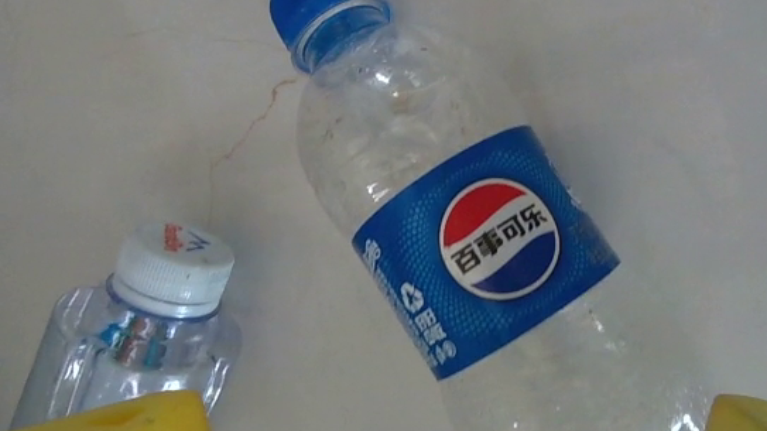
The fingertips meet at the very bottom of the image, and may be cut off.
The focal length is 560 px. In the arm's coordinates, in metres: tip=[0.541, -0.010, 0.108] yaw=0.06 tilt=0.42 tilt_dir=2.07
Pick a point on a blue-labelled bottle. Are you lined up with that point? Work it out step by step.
Blue-labelled bottle: at (425, 163)
Going straight down, the gripper lands at: (480, 362)
Offset right in the image ≈ -0.013 m
Offset up in the image ≈ 0.043 m
Image right, in the arm's axes = (cos(yaw), sin(yaw)) = (cos(0.06), sin(0.06)) = (0.998, 0.060)
Image up, in the arm's axes = (-sin(yaw), cos(yaw)) = (-0.060, 0.998)
Move = offset right × image right + offset up × image up = -0.013 × (0.998, 0.060) + 0.043 × (-0.060, 0.998) = (-0.016, 0.042) m
Target = tip + move = (0.541, -0.010) + (-0.016, 0.042) = (0.525, 0.032) m
Distance to move = √((-0.016)² + 0.042²) = 0.045 m
Lined up (within 0.02 m)? 0.045 ≥ 0.02, so no
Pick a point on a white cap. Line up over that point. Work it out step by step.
White cap: at (174, 269)
Going straight down, the gripper lands at: (480, 362)
Offset right in the image ≈ -0.092 m
Offset up in the image ≈ 0.014 m
Image right, in the arm's axes = (cos(yaw), sin(yaw)) = (cos(0.06), sin(0.06)) = (0.998, 0.060)
Image up, in the arm's axes = (-sin(yaw), cos(yaw)) = (-0.060, 0.998)
Move = offset right × image right + offset up × image up = -0.092 × (0.998, 0.060) + 0.014 × (-0.060, 0.998) = (-0.093, 0.008) m
Target = tip + move = (0.541, -0.010) + (-0.093, 0.008) = (0.448, -0.002) m
Distance to move = √((-0.093)² + 0.008²) = 0.093 m
Already lined up (within 0.02 m)? 0.093 ≥ 0.02, so no
